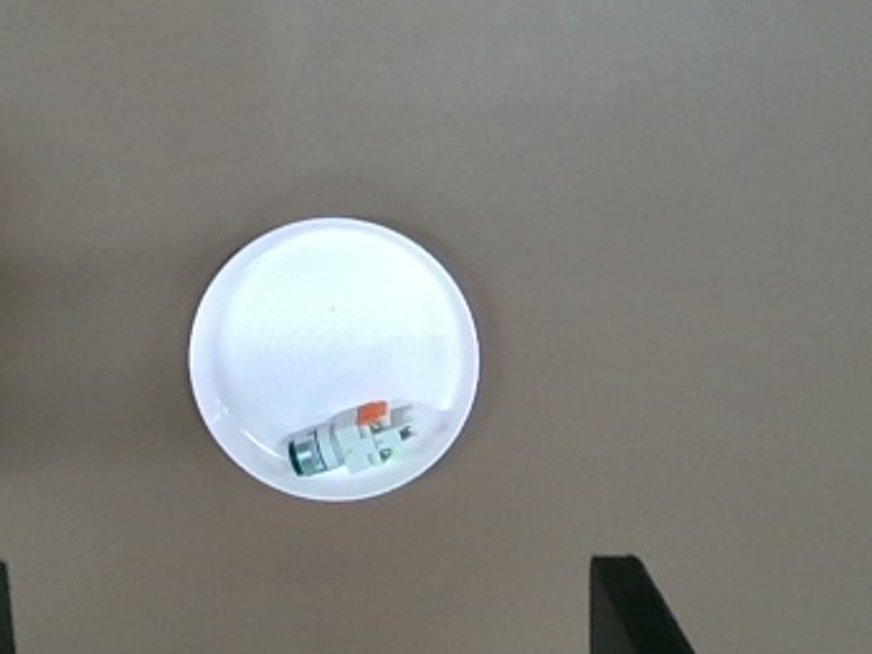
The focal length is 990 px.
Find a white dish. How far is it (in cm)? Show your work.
Position in the image: (328, 315)
Edges: (191, 359), (477, 359)
Span in the image = 477 − 191 = 286 px
True span ≈ 18.3 cm
Depth = focal length × true span ÷ span in the image = 990 × 18.3 ÷ 286 = 63.3 cm
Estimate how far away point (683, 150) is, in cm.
61.9
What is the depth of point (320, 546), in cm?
65.7
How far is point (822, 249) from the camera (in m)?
0.623
